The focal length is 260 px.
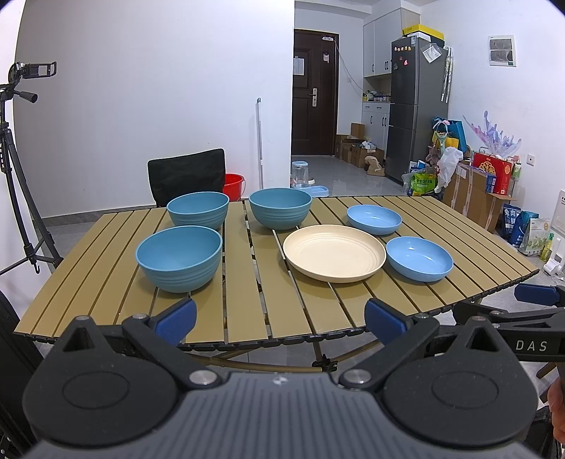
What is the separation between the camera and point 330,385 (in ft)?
0.182

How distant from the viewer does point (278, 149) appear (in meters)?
1.893

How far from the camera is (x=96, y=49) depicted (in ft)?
4.108

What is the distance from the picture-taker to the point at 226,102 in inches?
66.18

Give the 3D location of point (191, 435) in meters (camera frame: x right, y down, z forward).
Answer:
(-0.018, 0.038, 0.038)

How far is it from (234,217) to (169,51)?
161.7 cm

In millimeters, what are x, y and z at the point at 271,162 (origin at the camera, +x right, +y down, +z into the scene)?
(-83, -554, 1931)

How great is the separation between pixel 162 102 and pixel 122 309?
1751mm

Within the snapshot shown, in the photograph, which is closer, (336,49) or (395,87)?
(395,87)

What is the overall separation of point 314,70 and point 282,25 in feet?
8.232

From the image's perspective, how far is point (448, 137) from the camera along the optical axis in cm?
218.0

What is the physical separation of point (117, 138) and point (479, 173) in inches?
110.22

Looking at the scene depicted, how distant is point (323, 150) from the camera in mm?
4256

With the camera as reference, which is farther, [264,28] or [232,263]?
[264,28]

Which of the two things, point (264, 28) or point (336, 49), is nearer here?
point (264, 28)

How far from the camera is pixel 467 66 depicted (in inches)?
75.55

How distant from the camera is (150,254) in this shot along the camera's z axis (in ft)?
1.416

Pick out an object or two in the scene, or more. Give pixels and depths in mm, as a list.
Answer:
- black chair (186, 174): 1085 mm
- slatted tan table (247, 310): 379 mm
- cream plate (334, 252): 516 mm
- red bucket (233, 185): 1693 mm
